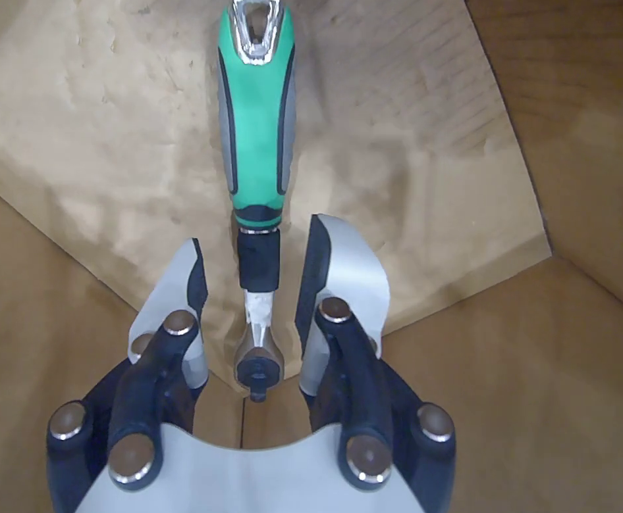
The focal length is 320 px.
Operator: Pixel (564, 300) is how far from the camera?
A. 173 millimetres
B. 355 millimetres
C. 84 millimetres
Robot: A
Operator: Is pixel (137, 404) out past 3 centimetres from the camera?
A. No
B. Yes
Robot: B
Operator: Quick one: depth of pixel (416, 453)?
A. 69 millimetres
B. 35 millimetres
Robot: A
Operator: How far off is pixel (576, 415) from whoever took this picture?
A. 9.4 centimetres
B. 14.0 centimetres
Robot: B
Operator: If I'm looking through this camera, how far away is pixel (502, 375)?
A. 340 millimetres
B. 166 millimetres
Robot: B
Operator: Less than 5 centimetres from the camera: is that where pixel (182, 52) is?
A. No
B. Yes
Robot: A
